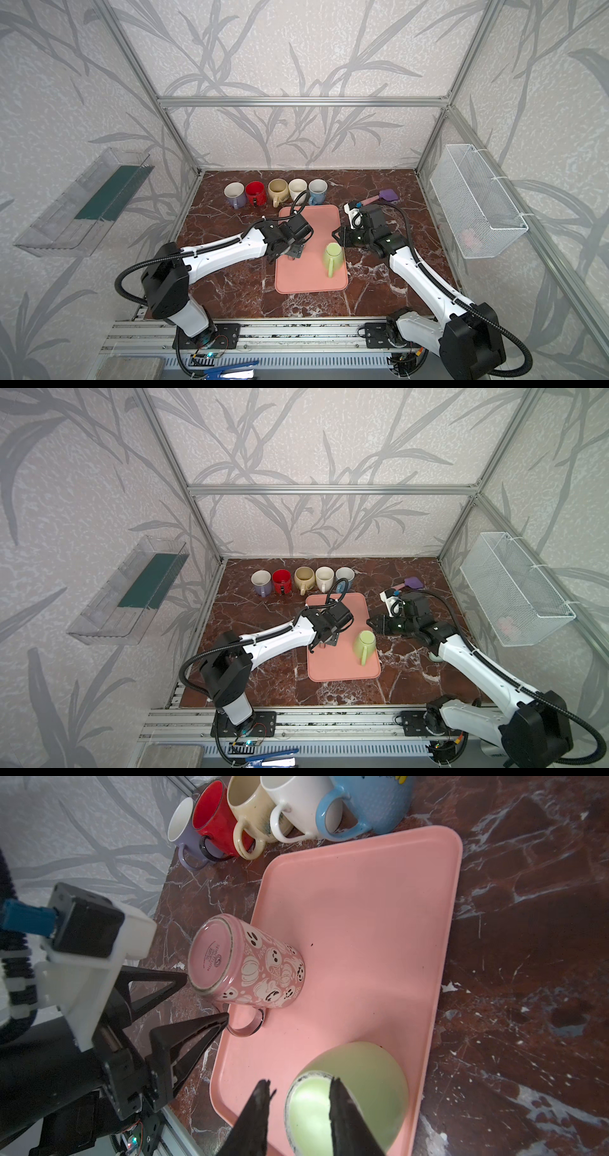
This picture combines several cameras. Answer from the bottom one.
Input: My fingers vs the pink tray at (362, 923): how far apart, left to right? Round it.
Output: Centering the tool tip on the pink tray at (362, 923) calls for a sideways translation of 3 inches right.
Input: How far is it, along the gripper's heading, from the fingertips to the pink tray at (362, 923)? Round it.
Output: The axial distance from the jaws to the pink tray at (362, 923) is 7 inches.
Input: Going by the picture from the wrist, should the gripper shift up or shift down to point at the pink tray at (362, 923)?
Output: Pointing the TCP at the pink tray at (362, 923) means moving it in the image up.
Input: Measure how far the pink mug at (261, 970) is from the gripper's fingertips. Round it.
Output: The gap between the jaw tips and the pink mug at (261, 970) is about 5 inches.
